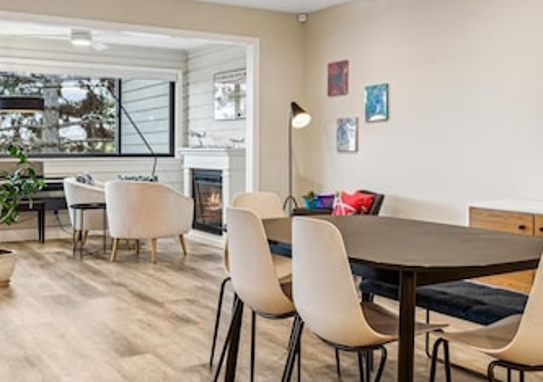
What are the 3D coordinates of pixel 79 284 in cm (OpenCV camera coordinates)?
(-152, 75, 598)

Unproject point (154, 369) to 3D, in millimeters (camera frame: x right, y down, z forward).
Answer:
(-571, 881, 3669)

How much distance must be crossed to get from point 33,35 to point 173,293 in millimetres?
4451

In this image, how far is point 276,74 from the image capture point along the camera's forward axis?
6.99 meters

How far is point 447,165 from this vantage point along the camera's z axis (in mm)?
5339

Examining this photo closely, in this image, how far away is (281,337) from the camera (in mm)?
4259

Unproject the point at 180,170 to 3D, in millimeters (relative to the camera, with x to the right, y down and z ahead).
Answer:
(-1194, -272, 9813)

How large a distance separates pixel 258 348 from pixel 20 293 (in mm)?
2450

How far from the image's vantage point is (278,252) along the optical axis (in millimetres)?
3019

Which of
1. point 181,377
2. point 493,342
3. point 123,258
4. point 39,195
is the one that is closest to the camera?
point 493,342

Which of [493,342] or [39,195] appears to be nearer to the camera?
[493,342]

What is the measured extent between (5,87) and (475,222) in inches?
259

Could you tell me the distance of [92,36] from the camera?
8.45 m

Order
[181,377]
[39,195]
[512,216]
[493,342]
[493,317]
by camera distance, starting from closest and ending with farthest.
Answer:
1. [493,342]
2. [493,317]
3. [181,377]
4. [512,216]
5. [39,195]

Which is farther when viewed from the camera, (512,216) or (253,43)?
(253,43)

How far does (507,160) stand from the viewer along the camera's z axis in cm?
479

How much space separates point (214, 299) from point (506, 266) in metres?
3.31

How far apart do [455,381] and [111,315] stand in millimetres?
2428

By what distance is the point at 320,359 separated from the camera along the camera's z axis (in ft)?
12.4

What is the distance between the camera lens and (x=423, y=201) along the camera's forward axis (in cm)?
560

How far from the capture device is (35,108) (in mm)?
8417

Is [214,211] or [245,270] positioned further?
[214,211]

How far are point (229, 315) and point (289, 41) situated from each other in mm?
3198
